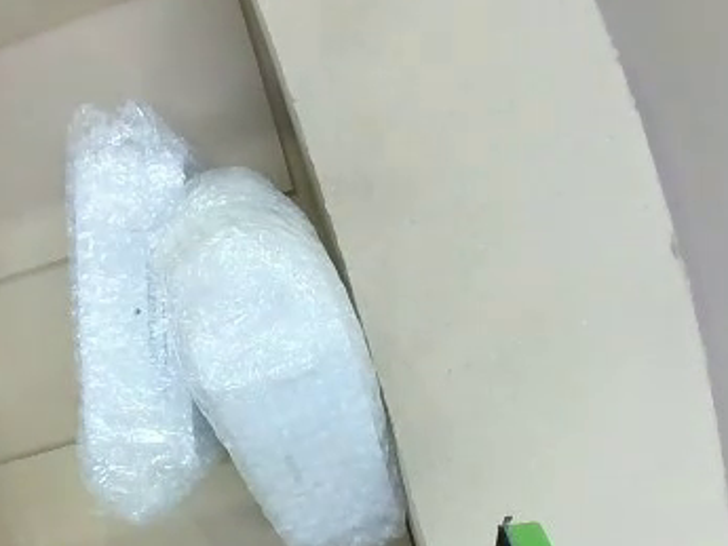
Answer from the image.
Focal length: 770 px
the surface at (583, 169) distance from viewpoint:
269 mm
distance from camera to the surface at (5, 426):
368 mm
camera depth of the surface at (136, 488):
290 mm
farther target (the surface at (117, 353), the surface at (98, 11)):
the surface at (98, 11)
which farther the surface at (283, 22) or the surface at (22, 178):
the surface at (22, 178)
point-to-point distance the surface at (117, 353)–the surface at (98, 11):
194 mm
the surface at (5, 426) to the surface at (22, 178) dist:
134 mm
